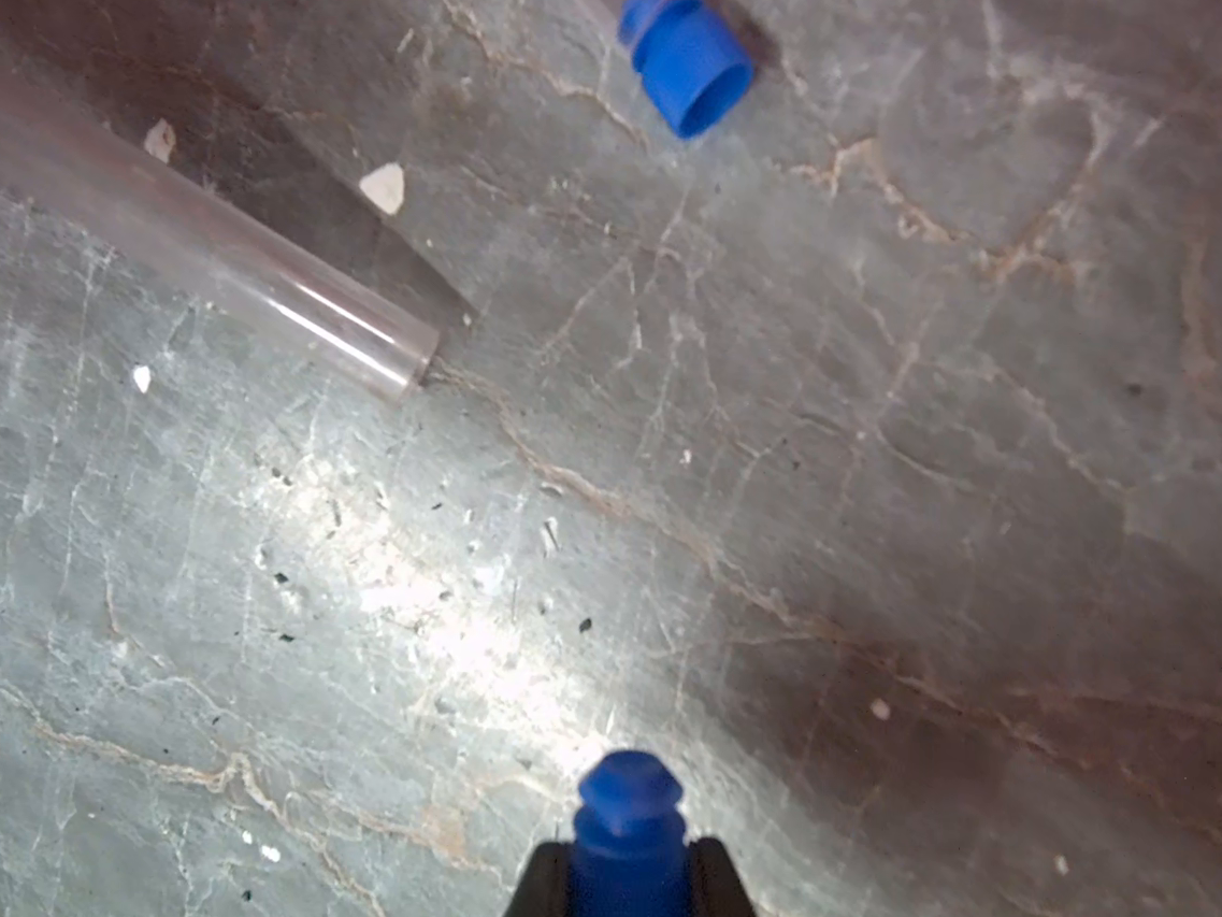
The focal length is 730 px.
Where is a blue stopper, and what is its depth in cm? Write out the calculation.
Position in the image: (627, 876)
Opposite edges: (571, 862), (686, 862)
Apparent size = 686 - 571 = 115 px
Real size ≈ 1.4 cm
Depth = focal length × real size / apparent size = 730 × 1.4 / 115 = 8.9 cm
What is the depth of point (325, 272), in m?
0.136
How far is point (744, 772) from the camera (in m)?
0.133
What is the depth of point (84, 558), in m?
0.155
